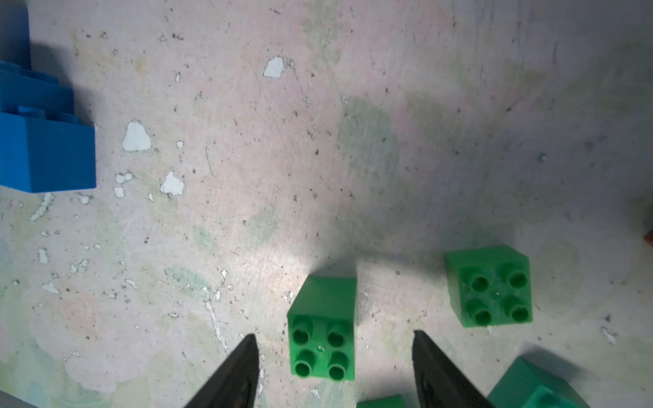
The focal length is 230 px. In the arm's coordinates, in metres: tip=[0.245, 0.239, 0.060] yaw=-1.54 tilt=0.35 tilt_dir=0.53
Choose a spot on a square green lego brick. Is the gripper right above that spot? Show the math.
Square green lego brick: pixel (324, 339)
Going straight down, the gripper lands at: (335, 322)
Gap right in the image ≈ -0.005 m
Gap up in the image ≈ -0.008 m
Image right, in the arm's axes = (cos(yaw), sin(yaw)) = (cos(-1.54), sin(-1.54)) = (0.031, -1.000)
Image up, in the arm's axes = (-sin(yaw), cos(yaw)) = (1.000, 0.031)
Move = gap right × image right + gap up × image up = -0.005 × (0.031, -1.000) + (-0.008) × (1.000, 0.031) = (-0.008, 0.005) m
Goal = tip + move = (0.245, 0.239) + (-0.008, 0.005) = (0.237, 0.244) m
Distance to move = √((-0.008)² + 0.005²) = 0.009 m
Lined up (within 0.02 m)? 0.009 < 0.02, so yes
